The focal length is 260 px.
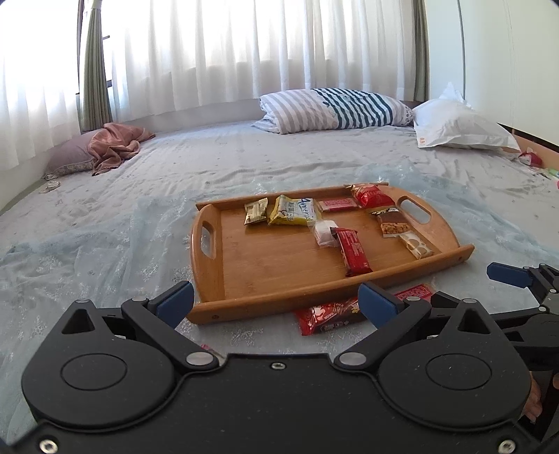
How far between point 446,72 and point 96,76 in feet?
7.361

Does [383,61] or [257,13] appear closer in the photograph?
[257,13]

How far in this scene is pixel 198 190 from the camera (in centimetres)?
54.6

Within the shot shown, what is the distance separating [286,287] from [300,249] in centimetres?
7.6

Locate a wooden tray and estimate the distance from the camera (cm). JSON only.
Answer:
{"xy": [266, 265], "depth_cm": 32.0}

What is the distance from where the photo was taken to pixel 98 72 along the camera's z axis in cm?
111.6

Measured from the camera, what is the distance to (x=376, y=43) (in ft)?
4.839

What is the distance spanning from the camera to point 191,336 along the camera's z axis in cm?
23.1

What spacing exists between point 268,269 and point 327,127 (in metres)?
1.078

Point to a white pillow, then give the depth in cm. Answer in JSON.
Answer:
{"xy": [461, 127], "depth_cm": 85.9}

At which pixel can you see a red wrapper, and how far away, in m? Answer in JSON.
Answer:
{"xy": [328, 316], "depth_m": 0.234}

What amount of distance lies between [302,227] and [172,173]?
1.636ft

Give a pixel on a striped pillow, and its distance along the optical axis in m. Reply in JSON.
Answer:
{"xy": [335, 110], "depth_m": 1.249}

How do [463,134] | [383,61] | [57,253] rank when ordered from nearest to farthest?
[57,253] → [463,134] → [383,61]

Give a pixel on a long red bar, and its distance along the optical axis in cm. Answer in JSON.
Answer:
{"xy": [355, 250], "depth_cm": 30.5}

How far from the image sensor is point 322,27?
1.388m

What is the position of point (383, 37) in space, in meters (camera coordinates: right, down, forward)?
(0.762, -1.338, 1.453)

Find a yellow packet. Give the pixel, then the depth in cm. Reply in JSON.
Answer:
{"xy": [295, 215], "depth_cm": 40.3}

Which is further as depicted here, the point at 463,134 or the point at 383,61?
the point at 383,61

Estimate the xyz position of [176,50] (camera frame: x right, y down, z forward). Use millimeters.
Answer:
(-651, -1078, 1307)

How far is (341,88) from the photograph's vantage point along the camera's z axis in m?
1.483

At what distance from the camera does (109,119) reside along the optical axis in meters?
1.314

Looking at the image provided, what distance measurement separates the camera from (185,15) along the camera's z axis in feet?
3.939
